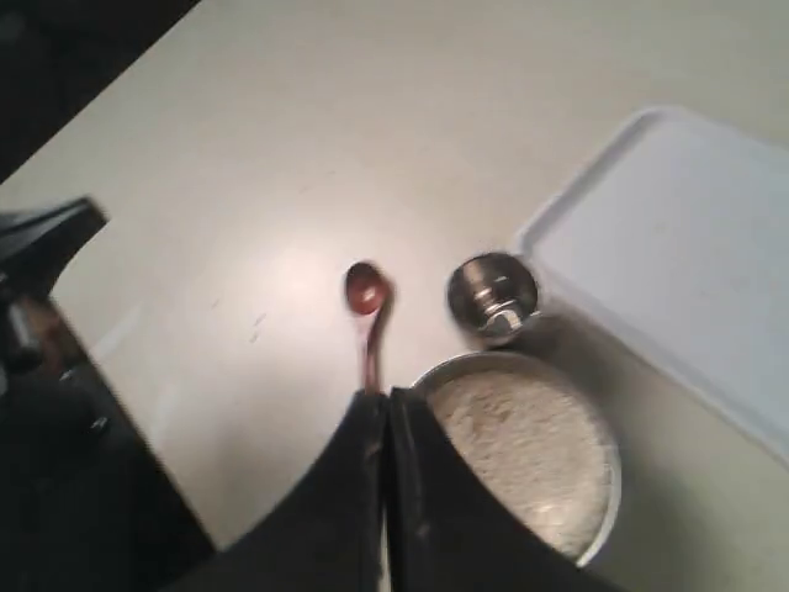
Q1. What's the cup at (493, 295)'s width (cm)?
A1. 6 cm

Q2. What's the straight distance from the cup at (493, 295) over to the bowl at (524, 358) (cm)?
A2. 6 cm

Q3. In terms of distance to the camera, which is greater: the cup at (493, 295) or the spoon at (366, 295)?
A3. the spoon

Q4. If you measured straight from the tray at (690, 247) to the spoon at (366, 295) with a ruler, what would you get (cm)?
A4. 26 cm

